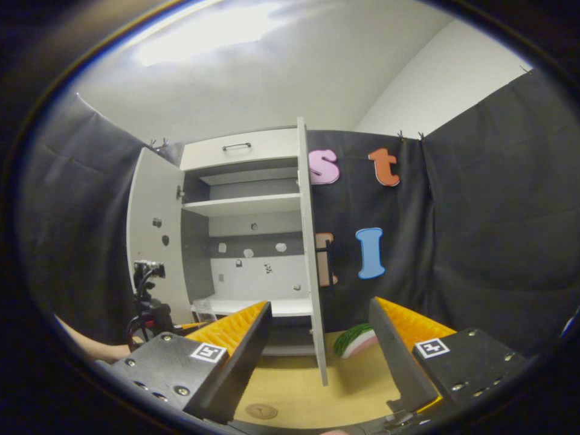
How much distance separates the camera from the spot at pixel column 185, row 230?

Somewhere near 698 mm.

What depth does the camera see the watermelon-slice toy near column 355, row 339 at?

It's 636 mm away.

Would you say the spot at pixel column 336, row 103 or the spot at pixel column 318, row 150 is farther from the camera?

The spot at pixel column 336, row 103 is further.

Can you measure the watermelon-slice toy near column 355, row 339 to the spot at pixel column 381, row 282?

They're about 423 mm apart.

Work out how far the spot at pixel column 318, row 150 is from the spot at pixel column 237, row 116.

It comes to 1926 mm.

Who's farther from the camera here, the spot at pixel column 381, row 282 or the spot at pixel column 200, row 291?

The spot at pixel column 381, row 282 is more distant.

